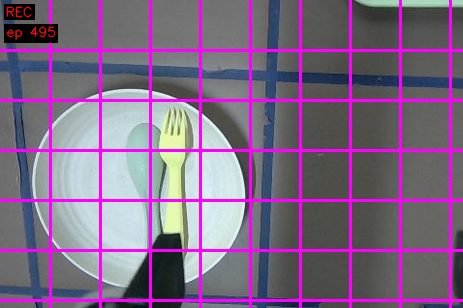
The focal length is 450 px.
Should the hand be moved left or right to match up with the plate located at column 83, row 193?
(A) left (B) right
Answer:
A
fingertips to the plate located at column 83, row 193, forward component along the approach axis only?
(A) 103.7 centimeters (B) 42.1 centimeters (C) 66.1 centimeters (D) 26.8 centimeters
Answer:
D
